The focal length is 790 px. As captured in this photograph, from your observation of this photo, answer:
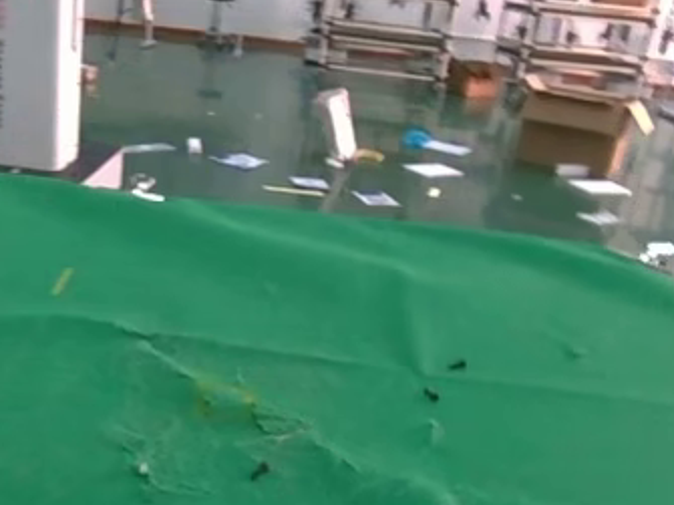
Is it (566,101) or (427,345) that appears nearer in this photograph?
(427,345)

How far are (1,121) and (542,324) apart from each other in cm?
227.6

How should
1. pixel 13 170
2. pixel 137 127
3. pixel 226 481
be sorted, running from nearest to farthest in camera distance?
1. pixel 226 481
2. pixel 13 170
3. pixel 137 127

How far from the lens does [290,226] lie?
2.620ft

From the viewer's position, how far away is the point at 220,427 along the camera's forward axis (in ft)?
1.540

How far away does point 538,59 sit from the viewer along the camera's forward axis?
548.0cm

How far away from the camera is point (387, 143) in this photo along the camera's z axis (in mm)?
4470

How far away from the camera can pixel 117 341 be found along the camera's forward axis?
0.542 metres

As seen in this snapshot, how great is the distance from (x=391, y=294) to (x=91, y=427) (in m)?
0.311

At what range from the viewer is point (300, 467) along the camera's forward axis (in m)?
0.446

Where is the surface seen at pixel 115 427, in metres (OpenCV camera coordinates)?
(-0.130, 0.103, 0.449)

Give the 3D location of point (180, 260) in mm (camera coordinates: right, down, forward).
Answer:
(-140, 7, 692)

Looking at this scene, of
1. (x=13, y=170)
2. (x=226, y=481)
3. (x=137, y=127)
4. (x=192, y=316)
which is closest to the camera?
(x=226, y=481)

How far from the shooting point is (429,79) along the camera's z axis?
6.071 m

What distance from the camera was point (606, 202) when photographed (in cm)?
386.7

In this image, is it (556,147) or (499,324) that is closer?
(499,324)

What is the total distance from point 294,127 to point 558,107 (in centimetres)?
145.6

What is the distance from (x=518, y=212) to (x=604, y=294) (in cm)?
287.3

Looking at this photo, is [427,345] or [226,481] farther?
[427,345]

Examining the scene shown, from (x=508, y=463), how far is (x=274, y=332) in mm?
197

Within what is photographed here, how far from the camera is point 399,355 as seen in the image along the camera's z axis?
23.30 inches

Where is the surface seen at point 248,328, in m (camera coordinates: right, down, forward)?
(-0.068, 0.058, 0.598)

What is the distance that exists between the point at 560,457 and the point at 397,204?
304.8cm
